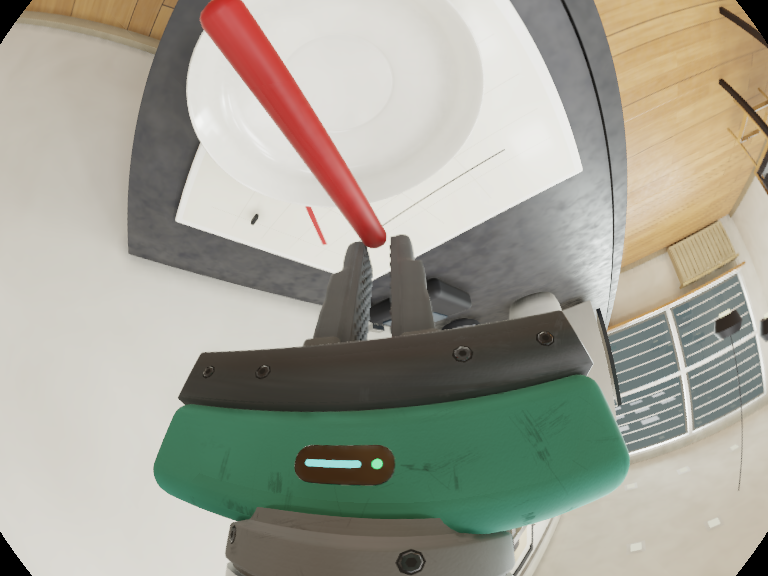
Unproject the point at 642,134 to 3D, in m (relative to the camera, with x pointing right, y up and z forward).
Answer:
(1.757, 1.043, 1.048)

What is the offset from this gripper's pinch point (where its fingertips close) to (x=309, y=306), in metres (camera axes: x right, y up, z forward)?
(-0.208, -0.071, 0.600)

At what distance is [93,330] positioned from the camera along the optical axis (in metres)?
0.314

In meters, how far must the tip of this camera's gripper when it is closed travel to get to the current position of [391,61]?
0.196

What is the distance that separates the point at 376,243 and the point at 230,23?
0.112 meters

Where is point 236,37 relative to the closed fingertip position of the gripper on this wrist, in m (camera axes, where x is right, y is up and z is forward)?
(-0.036, 0.045, -0.110)

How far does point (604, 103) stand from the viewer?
22.2 cm

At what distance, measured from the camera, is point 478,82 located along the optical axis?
175 mm

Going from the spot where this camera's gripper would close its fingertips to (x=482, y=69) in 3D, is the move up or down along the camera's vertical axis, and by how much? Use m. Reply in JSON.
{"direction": "up", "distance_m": 0.156}

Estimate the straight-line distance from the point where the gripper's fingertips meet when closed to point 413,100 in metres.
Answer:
0.191

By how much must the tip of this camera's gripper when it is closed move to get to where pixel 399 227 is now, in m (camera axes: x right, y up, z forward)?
(0.028, 0.084, 0.307)

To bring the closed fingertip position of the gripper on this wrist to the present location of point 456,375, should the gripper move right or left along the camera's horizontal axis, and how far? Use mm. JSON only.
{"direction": "right", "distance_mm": 17}

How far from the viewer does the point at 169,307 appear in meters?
0.463

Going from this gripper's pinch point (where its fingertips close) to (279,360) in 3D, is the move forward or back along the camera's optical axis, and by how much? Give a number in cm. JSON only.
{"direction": "back", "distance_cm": 8.4}

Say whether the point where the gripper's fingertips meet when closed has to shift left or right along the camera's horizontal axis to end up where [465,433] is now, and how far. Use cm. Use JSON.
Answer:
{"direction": "right", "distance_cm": 1.6}

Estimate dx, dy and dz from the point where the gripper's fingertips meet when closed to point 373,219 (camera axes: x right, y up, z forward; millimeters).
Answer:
(-3, 12, -30)

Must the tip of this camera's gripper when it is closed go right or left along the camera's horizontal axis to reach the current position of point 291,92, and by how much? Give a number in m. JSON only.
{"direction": "left", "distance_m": 0.026}

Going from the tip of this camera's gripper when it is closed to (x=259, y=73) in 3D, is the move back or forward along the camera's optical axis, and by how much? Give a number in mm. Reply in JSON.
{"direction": "back", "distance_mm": 98}
